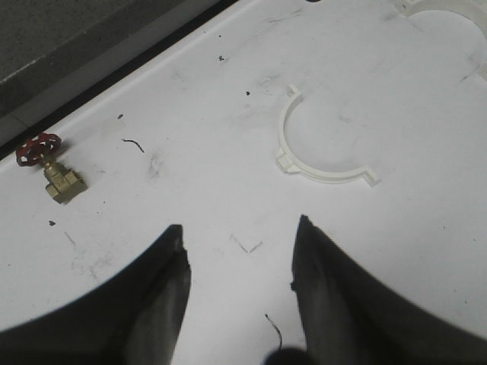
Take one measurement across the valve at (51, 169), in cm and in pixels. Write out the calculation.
Physical span ≈ 7.6 cm
Edges: (31, 139), (71, 198)
Apparent span = √((71 − 31)² + (198 − 139)²) = 71 px
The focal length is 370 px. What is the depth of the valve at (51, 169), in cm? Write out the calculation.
Depth = focal length × physical span ÷ apparent span = 370 × 7.6 ÷ 71 = 39.6 cm
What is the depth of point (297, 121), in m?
0.438
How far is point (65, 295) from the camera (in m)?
0.388
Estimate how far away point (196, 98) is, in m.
0.464
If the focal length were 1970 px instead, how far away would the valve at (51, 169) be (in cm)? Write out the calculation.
Depth = focal length × physical span ÷ apparent span = 1970 × 7.6 ÷ 71 = 210.9 cm
